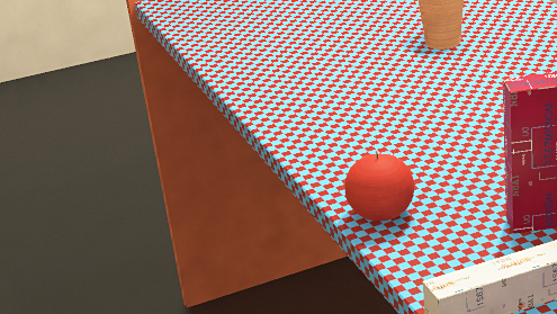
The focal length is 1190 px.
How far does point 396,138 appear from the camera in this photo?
1587 mm

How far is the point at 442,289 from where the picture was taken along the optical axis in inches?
46.66

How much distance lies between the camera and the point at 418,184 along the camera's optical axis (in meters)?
1.474

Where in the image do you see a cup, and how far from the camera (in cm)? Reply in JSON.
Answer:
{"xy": [441, 6], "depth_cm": 179.1}

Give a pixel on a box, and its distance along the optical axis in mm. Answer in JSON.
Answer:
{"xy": [510, 284], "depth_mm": 1195}

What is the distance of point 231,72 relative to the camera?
6.046ft

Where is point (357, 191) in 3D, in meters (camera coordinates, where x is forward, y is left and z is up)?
(1.372, -0.091, -0.040)

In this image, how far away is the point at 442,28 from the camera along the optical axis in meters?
1.812

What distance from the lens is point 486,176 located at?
147.1cm

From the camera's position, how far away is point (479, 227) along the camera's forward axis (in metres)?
1.367

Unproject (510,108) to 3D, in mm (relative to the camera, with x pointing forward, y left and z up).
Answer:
(1274, -250, 53)

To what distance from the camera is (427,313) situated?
1.215 meters
